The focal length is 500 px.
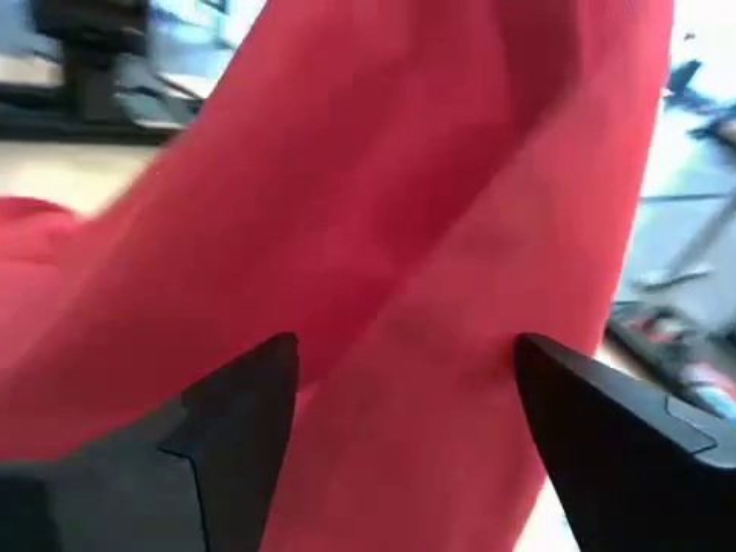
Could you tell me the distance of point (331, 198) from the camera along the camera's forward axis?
13.6cm

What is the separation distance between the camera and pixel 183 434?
2.48 inches

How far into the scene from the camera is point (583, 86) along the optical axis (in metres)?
0.108

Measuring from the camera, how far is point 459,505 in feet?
0.378

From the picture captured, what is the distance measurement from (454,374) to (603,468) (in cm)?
4.2

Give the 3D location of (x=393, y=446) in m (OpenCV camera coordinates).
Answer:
(0.006, 0.039, 0.114)

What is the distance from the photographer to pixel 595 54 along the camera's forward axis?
0.107 meters

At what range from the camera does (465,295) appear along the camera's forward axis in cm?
11.0

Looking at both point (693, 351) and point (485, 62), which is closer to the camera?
point (485, 62)

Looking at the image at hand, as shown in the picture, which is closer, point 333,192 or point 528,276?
point 528,276

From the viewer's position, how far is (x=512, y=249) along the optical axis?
0.110 meters

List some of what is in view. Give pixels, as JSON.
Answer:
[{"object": "hanging cloth", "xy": [423, 201]}]

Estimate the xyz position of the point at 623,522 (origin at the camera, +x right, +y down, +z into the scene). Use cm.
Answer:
(3.6, 3.5, 7.0)

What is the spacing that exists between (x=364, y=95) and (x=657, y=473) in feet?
0.344

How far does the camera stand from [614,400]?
72 millimetres

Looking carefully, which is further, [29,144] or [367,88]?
[29,144]

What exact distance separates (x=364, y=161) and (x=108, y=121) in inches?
16.51

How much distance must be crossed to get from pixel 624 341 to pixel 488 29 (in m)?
0.422
